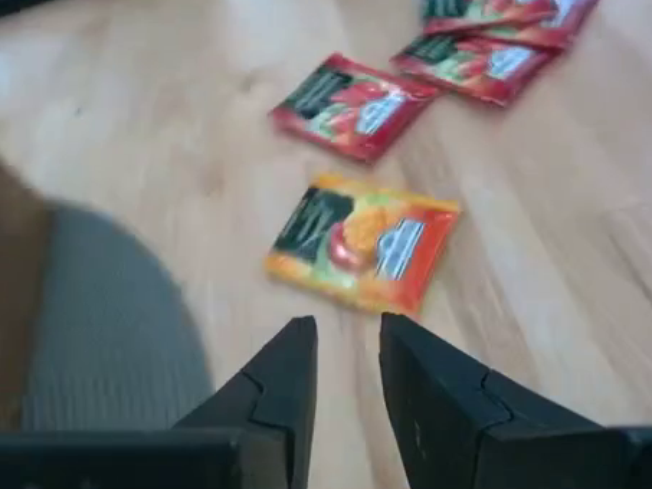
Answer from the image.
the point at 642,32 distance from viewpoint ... 10.4in
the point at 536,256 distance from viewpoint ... 8.0in
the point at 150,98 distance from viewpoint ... 12.6in
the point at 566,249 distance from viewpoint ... 7.9in
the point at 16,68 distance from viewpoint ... 15.0in
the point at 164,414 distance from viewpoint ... 7.6in
